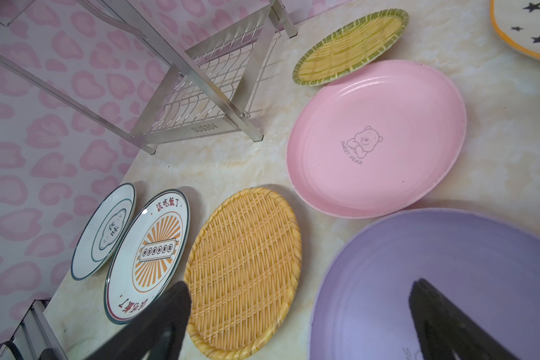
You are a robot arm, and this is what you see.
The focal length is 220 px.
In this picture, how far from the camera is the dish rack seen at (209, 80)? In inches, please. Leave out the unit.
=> 11.8
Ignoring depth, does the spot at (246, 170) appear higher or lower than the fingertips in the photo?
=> higher
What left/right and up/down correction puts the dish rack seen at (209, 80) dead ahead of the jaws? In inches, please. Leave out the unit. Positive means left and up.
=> 4.8, 2.1
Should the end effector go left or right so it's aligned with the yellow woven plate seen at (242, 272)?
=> left
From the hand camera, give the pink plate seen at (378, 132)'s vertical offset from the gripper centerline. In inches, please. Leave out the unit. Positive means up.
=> 0.1
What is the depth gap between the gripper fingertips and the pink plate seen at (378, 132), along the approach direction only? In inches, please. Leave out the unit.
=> 7.8
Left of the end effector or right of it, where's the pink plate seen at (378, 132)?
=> right
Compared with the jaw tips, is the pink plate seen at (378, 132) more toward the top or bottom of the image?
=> top
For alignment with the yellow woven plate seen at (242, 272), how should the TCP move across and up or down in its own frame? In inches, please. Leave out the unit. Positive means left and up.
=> 2.8, -5.6
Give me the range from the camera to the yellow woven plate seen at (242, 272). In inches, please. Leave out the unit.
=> 10.7
